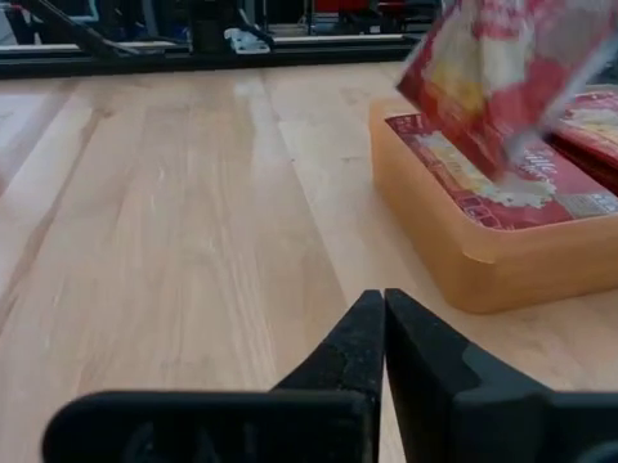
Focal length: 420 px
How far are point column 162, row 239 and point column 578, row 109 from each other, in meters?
About 0.342 m.

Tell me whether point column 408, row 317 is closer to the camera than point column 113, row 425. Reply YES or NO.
NO.

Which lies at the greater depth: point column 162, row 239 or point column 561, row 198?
Point column 162, row 239.

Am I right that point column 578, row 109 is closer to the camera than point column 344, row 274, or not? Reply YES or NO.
NO.

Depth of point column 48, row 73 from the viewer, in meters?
About 0.575 m.

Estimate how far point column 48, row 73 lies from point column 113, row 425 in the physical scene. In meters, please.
About 0.670 m.

